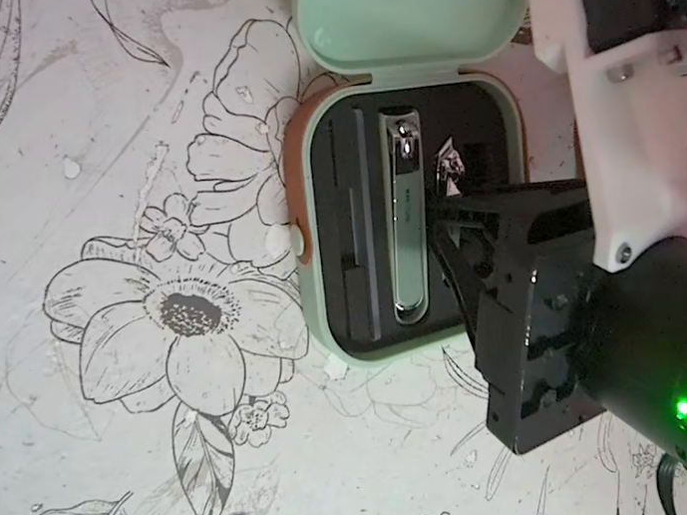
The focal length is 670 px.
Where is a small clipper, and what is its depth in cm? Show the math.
Position in the image: (404, 200)
Edges: (399, 111), (409, 323)
Size in the image = sqrt((409 - 399)^2 + (323 - 111)^2) = 212 px
Physical size ≈ 8.4 cm
Depth = focal length * physical size / size in the image = 670 * 8.4 / 212 = 26.5 cm
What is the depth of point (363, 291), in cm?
27.3
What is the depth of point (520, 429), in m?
0.206
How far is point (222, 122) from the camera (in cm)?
25.8
